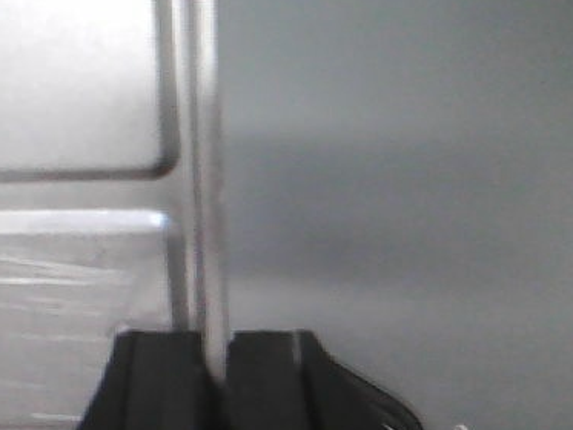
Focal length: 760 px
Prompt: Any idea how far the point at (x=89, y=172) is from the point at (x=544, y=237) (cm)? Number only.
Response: 89.2

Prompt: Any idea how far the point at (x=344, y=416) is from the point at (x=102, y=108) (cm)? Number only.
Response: 6.0

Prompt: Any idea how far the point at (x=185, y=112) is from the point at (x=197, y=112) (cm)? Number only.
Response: 0.2

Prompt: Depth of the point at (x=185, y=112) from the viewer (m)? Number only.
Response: 0.114

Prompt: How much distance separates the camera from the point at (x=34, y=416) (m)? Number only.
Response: 0.134

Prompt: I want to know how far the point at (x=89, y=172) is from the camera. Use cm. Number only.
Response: 12.0

